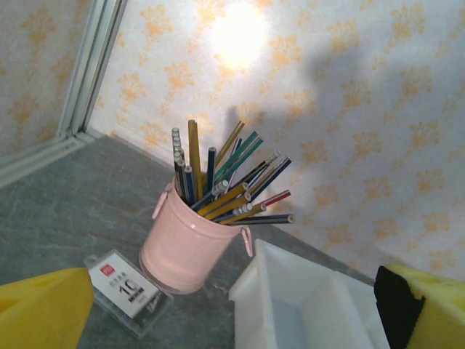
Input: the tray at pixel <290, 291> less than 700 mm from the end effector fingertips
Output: Yes
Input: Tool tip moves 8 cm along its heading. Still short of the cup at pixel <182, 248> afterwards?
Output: Yes
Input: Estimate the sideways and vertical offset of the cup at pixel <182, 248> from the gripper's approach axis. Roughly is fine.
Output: Left: 0.05 m and down: 0.13 m
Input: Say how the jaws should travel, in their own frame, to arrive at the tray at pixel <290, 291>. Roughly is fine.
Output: Right: 0.08 m, down: 0.24 m and forward: 0.21 m
